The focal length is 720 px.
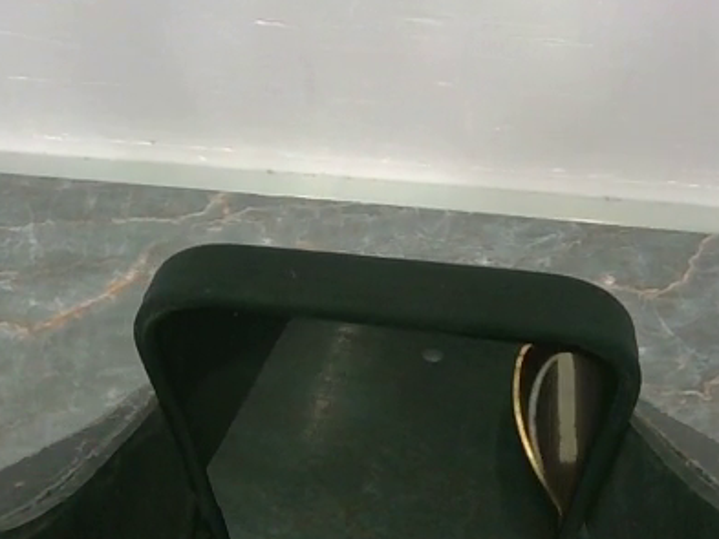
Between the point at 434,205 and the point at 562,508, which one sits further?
the point at 434,205

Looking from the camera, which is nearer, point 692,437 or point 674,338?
point 692,437

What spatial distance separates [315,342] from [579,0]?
319 millimetres

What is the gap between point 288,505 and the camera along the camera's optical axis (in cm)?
13.5

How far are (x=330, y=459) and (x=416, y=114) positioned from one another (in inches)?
13.42

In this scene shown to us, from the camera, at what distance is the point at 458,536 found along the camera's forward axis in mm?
132

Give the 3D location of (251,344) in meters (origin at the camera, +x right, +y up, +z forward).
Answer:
(-0.015, -0.011, 0.103)

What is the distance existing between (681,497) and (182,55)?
0.403m

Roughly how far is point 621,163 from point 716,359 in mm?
135

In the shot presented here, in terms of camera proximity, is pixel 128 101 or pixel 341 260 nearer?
pixel 341 260

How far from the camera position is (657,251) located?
41.8 cm

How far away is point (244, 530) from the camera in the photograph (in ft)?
0.473

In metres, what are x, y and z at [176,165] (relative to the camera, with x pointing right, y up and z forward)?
(-0.122, 0.069, 0.487)

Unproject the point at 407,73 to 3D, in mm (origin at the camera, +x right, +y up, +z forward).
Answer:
(28, 113, 414)

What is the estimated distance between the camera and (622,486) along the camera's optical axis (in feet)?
0.359

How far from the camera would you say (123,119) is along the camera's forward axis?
47.9 cm

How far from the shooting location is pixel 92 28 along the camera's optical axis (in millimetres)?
425

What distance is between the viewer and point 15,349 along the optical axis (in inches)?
16.01

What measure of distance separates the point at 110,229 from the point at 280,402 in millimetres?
373

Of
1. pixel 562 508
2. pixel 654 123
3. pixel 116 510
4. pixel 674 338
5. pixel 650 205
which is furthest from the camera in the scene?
pixel 650 205

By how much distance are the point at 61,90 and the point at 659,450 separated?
1.506 feet

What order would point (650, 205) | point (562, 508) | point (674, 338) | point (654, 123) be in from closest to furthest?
1. point (562, 508)
2. point (674, 338)
3. point (654, 123)
4. point (650, 205)

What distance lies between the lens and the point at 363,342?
0.328 feet
